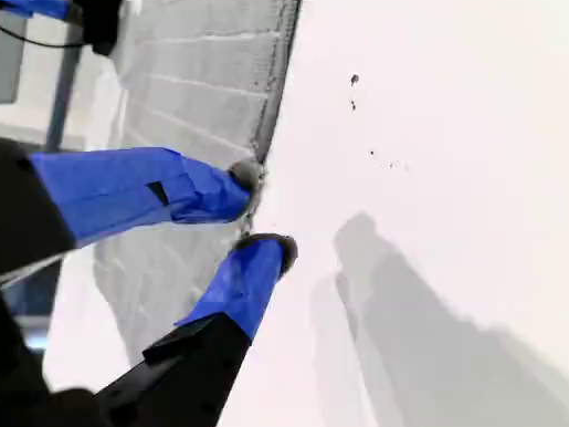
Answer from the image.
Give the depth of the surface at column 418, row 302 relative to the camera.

It's roughly 13.3 centimetres from the lens.

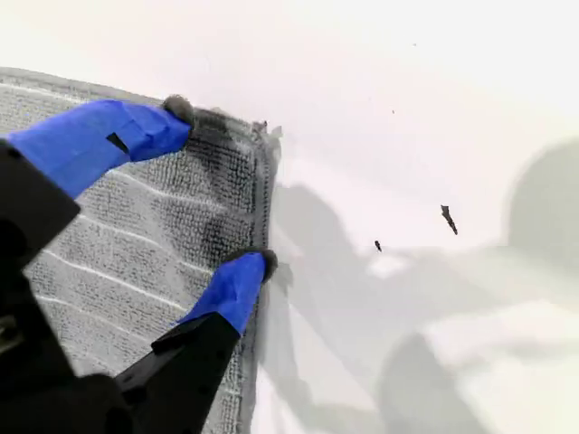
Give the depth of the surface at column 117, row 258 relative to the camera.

It's roughly 19.6 centimetres from the lens.

